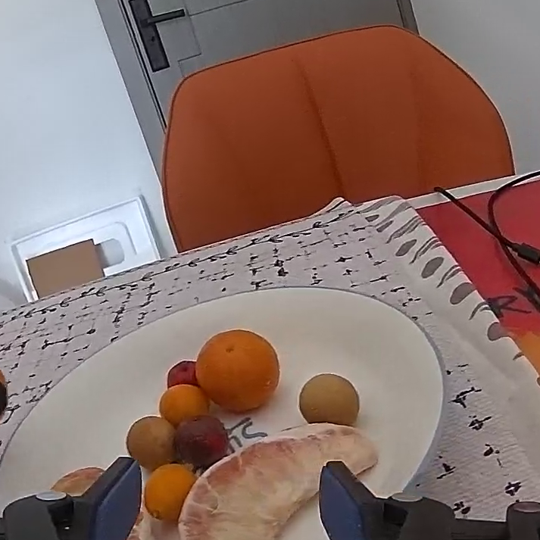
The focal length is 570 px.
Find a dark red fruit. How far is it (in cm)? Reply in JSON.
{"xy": [201, 442], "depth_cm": 24.3}
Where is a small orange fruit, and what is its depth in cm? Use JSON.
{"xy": [238, 363], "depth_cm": 26.2}
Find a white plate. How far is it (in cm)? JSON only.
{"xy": [318, 329], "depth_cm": 28.6}
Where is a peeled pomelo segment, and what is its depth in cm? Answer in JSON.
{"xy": [234, 514], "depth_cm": 20.4}
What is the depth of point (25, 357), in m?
0.427
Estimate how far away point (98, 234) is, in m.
1.694
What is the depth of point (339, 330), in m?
0.278
